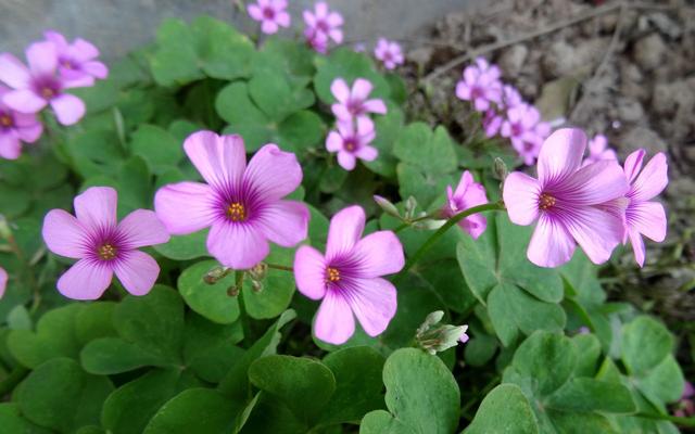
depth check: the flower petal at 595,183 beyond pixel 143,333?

no

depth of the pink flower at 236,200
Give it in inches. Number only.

3.7

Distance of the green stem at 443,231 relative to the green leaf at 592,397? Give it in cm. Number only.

4.1

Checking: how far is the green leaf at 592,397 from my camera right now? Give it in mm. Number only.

120

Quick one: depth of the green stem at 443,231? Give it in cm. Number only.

10.4

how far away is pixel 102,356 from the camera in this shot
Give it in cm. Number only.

11.2

